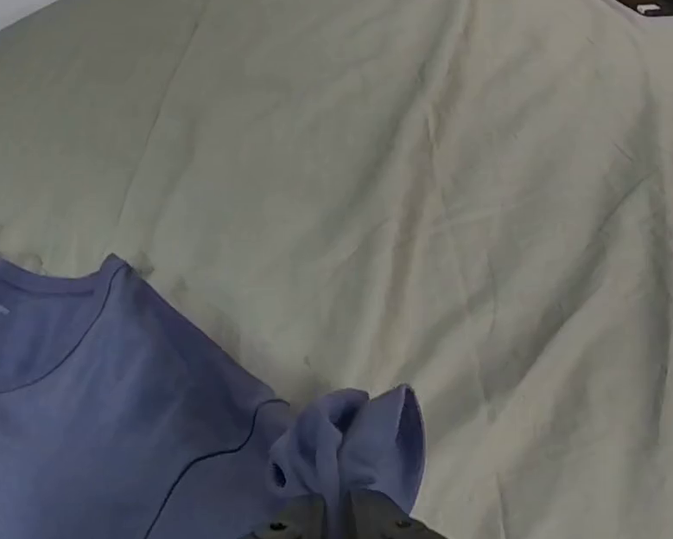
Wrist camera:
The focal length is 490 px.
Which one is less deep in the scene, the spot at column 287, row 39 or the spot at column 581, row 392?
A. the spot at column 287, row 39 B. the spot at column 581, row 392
B.
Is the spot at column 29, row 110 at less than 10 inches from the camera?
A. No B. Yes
A.
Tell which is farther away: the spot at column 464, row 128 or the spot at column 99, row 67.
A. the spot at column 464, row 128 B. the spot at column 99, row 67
B.
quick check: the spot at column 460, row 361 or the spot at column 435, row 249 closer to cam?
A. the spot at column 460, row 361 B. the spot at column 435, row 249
A.
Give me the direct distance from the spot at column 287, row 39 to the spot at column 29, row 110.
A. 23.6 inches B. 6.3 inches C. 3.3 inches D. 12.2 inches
D.
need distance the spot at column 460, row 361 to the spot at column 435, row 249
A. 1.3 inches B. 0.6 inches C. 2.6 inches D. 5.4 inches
C.
